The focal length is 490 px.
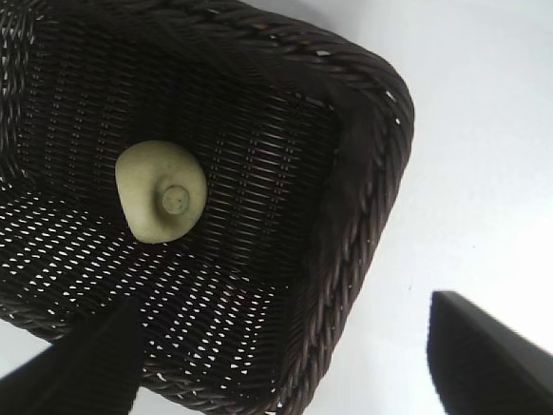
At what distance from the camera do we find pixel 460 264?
0.960 ft

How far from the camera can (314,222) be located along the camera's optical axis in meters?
0.301

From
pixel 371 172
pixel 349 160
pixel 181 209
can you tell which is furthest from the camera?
pixel 181 209

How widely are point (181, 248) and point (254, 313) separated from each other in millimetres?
68

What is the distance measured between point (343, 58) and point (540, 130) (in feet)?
0.488

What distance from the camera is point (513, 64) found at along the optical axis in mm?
268

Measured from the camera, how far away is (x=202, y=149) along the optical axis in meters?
0.309

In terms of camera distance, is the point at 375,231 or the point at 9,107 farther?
the point at 9,107

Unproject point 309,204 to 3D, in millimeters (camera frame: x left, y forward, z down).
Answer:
(-20, 301, -2)

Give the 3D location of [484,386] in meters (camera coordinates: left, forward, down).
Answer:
(-0.040, 0.094, 0.034)

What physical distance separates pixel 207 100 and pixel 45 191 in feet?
0.445

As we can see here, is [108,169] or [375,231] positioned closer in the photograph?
[375,231]

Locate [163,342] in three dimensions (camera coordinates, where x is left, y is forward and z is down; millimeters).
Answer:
(61, 268, 74)

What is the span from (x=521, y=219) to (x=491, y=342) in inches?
8.43

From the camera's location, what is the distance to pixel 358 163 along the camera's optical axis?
209 millimetres

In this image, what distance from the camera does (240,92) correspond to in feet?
0.977

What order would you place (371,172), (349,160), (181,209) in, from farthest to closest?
(181,209), (349,160), (371,172)

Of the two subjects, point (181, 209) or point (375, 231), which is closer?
point (375, 231)

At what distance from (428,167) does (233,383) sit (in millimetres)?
162

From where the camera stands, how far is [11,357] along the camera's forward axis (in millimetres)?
380

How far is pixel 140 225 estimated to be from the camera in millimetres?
276

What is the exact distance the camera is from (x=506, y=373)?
0.086 meters

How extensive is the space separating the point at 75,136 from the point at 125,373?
25.4 centimetres
